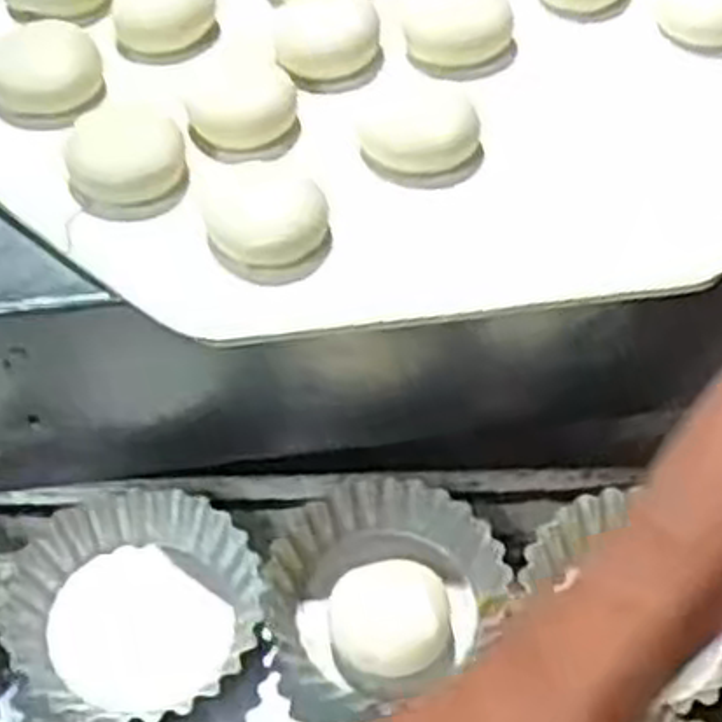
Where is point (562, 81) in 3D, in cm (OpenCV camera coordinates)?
(9.4, -13.1, 57.4)

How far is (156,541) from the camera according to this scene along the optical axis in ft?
1.745

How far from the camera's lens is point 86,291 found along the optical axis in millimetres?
495

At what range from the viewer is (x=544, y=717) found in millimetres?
310

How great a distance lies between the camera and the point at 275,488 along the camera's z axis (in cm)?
54.6

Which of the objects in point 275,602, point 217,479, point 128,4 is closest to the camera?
point 275,602

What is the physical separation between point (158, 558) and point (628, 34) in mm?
327

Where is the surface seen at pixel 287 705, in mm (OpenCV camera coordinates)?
(-30, 141, 490)

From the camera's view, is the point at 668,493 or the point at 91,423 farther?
the point at 91,423

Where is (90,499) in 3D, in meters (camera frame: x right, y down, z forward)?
(-0.120, 0.062, 0.541)

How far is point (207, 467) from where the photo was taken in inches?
21.58

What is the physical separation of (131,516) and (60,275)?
0.357ft

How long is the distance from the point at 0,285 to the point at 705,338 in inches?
12.04

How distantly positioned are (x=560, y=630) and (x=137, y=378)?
26.0cm

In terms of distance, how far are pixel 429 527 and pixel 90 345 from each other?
0.164 meters

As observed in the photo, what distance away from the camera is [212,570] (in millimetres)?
524

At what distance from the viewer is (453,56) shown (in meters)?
0.563

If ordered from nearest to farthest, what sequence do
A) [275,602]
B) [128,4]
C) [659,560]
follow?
[659,560] < [275,602] < [128,4]

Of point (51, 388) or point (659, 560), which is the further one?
point (51, 388)

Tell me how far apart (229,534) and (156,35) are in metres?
0.238

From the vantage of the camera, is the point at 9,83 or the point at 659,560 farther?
the point at 9,83

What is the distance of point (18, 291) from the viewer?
49.3cm

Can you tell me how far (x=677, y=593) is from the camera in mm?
310
